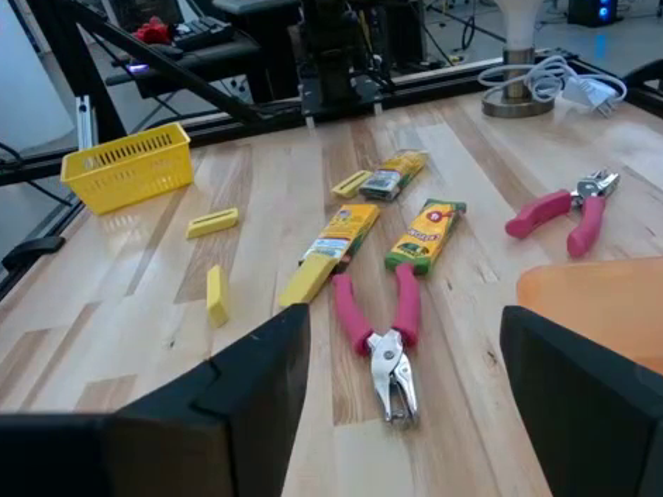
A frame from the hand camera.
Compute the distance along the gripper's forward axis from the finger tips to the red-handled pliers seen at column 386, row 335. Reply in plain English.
The axial distance from the jaws to the red-handled pliers seen at column 386, row 335 is 161 millimeters.
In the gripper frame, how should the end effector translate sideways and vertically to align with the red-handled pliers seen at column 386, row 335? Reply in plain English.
The sideways and vertical offset from the gripper's axis to the red-handled pliers seen at column 386, row 335 is 4 millimeters to the right and 103 millimeters down.
